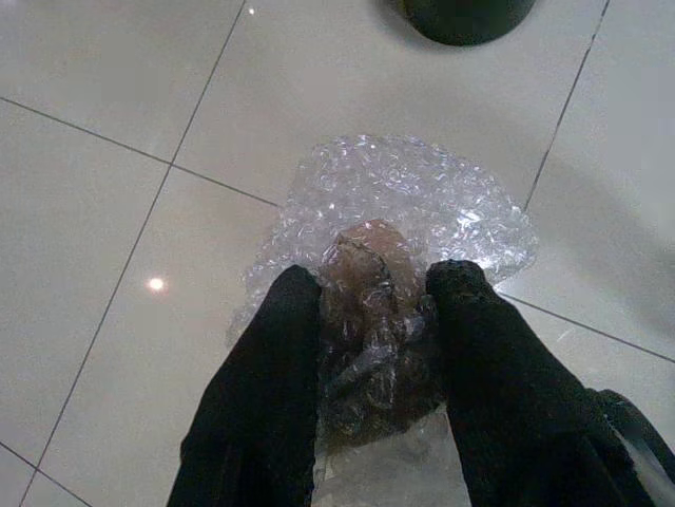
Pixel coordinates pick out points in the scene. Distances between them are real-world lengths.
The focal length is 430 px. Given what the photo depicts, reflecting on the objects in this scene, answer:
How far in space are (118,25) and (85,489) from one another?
854mm

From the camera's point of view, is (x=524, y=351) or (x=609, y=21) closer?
(x=524, y=351)

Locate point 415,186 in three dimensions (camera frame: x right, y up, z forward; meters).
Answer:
(0.020, 0.018, 0.116)

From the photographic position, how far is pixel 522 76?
635 millimetres

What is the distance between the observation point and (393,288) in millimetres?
92

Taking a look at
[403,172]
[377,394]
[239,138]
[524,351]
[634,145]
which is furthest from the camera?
[239,138]

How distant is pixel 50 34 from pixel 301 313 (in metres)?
1.08

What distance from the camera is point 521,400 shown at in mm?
60

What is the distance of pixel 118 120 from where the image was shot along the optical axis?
0.80 metres

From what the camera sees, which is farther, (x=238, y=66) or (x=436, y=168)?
(x=238, y=66)

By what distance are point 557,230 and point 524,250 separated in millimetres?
536

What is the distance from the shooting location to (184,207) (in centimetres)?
74.0

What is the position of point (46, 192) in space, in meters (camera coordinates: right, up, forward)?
(-0.568, 0.115, 0.821)

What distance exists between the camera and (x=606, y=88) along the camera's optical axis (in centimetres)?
60.8

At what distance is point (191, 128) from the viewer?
76.1 cm

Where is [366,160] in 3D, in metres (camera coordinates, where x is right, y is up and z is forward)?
(0.007, 0.025, 0.117)

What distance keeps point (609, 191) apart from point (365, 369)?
0.63 metres

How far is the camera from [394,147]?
0.394ft

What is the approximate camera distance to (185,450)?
0.200 feet

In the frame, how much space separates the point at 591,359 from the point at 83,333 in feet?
2.69

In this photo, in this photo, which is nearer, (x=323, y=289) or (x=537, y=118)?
(x=323, y=289)

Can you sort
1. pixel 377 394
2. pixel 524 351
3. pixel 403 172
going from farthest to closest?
1. pixel 403 172
2. pixel 377 394
3. pixel 524 351

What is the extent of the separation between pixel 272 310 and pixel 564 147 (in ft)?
2.13
